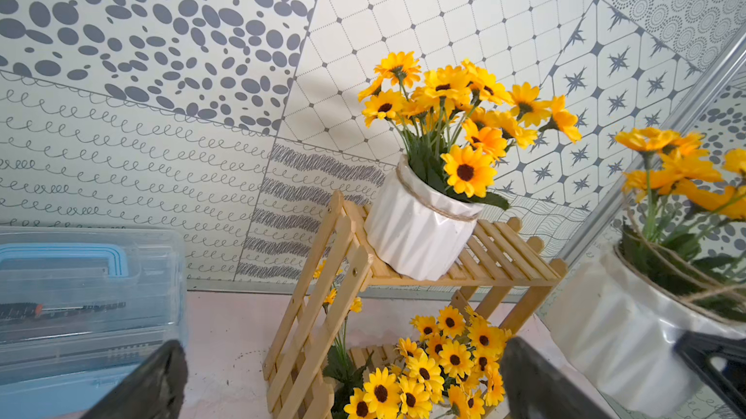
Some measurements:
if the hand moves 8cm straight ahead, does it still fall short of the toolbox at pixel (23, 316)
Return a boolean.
true
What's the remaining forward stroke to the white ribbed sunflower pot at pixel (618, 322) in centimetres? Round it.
about 10cm
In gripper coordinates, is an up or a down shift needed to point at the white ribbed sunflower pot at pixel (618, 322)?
down
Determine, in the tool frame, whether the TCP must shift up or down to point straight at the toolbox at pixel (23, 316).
down
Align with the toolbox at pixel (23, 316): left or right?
left
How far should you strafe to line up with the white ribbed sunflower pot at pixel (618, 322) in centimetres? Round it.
19cm to the right
